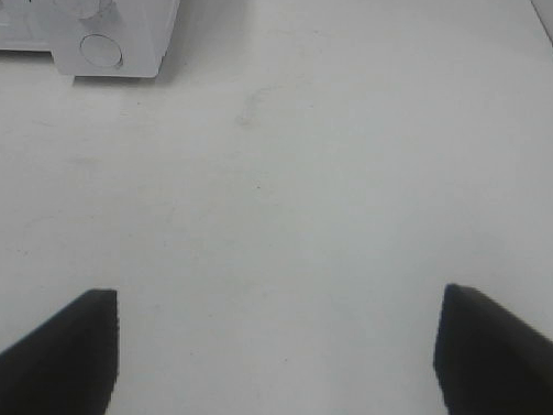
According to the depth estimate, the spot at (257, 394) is 35.2 centimetres from the camera.
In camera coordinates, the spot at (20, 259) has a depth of 41.0 centimetres.
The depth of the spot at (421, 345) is 37.1 centimetres.
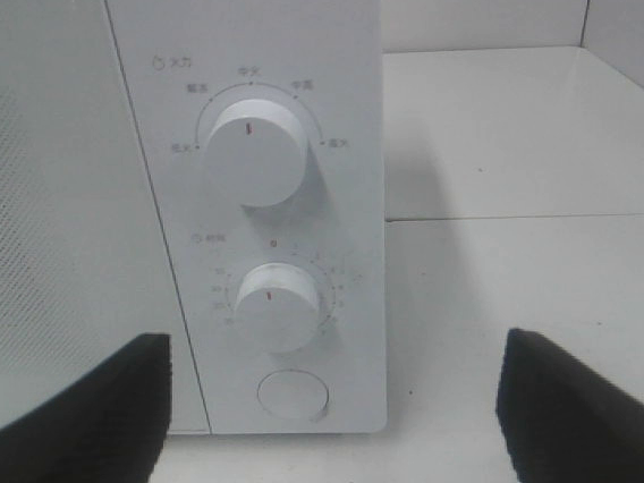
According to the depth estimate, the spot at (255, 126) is 19.6 centimetres from the camera.
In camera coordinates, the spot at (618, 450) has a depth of 7.7 centimetres.
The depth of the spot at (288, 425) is 29.9 centimetres.
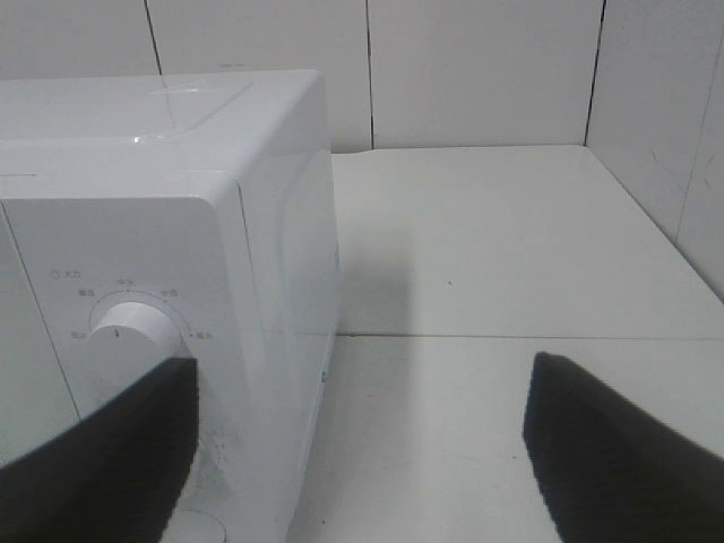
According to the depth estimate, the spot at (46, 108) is 38.3 centimetres from the camera.
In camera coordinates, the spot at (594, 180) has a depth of 88.7 centimetres.
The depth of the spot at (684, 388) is 48.2 centimetres.
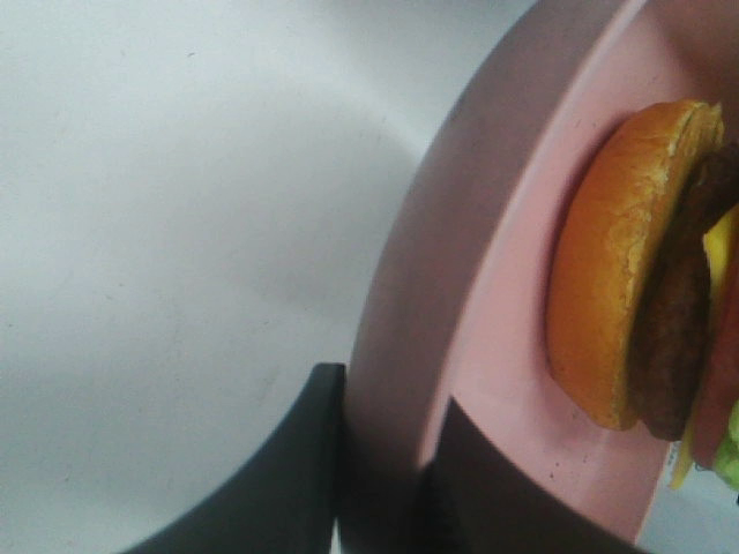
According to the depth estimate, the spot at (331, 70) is 27.9 centimetres from the camera.
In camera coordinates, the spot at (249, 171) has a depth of 26.1 centimetres.
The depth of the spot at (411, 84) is 31.8 centimetres.
